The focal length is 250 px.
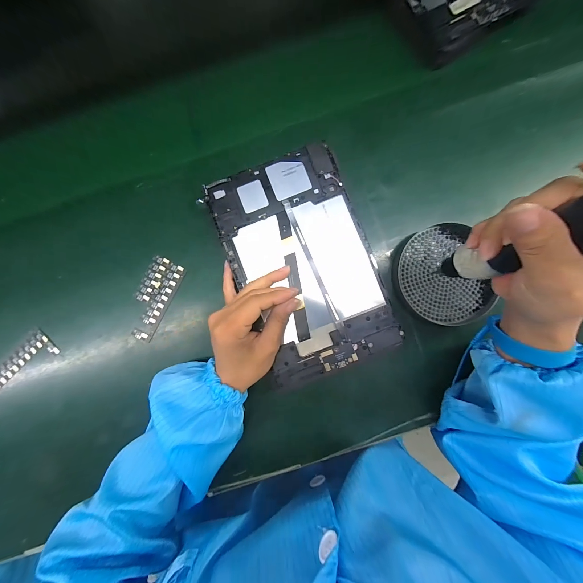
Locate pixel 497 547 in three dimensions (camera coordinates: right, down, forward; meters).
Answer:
(0.162, 0.201, 0.193)

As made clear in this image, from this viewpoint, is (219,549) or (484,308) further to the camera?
(484,308)

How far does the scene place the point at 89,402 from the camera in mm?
298

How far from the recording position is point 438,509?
22.5 cm

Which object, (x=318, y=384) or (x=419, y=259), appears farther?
(x=318, y=384)

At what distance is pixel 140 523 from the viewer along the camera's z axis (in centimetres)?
22.4

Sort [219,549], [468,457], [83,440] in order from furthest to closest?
[83,440]
[468,457]
[219,549]

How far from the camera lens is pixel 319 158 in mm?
270

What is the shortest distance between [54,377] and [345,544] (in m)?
0.358

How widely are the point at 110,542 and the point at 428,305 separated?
0.377m

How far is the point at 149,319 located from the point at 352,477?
282 mm

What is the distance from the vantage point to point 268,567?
18.8 cm

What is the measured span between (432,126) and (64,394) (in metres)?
0.551

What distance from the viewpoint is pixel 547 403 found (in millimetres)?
189

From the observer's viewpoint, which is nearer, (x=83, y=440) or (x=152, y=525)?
(x=152, y=525)

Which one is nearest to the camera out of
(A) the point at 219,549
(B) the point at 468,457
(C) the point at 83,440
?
(A) the point at 219,549

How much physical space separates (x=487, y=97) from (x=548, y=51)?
0.311ft

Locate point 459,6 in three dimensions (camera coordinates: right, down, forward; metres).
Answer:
(0.193, -0.327, 0.283)

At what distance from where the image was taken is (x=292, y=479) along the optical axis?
31.2 centimetres

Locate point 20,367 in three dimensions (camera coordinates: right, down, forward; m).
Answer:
(-0.330, 0.092, 0.300)

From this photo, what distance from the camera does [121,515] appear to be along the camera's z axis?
0.710 feet

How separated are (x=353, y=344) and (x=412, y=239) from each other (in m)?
0.140

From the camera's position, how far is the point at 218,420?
0.230 metres
